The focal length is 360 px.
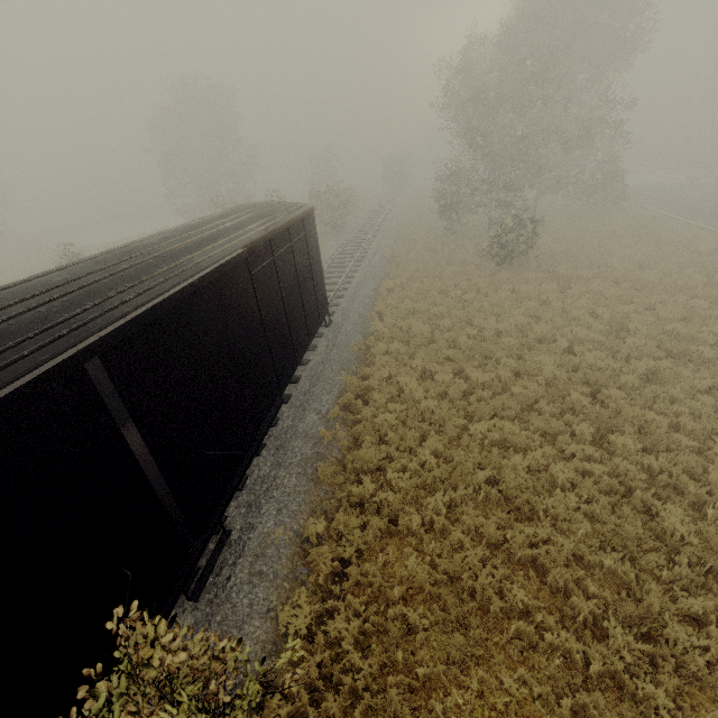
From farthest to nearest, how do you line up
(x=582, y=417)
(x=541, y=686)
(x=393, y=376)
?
(x=393, y=376)
(x=582, y=417)
(x=541, y=686)

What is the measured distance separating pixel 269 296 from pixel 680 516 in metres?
8.94

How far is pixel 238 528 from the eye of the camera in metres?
7.11

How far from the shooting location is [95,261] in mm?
5801

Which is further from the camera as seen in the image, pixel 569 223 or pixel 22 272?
pixel 22 272

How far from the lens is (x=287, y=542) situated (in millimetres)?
6918

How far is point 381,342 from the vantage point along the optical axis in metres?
13.6

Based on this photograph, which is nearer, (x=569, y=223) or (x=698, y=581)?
(x=698, y=581)

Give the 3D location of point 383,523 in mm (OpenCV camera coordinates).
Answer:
(470, 3203, 6996)

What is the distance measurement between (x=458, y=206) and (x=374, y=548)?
24954 millimetres

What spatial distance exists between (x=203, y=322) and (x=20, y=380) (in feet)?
9.16

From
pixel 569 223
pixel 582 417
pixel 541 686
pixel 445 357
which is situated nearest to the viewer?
pixel 541 686

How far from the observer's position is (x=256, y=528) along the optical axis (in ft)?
23.6

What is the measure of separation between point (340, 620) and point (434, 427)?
5195 mm

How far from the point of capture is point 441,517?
23.7 ft

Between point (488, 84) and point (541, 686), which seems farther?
point (488, 84)

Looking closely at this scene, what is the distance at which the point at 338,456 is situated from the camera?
9070 mm

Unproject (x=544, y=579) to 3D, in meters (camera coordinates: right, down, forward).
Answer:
(3.19, 3.78, 6.16)

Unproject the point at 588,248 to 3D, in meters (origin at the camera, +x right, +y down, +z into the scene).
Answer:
(13.70, -6.60, 21.44)

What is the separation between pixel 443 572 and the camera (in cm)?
654

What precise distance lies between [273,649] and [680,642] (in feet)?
19.3

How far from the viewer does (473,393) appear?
36.6 feet
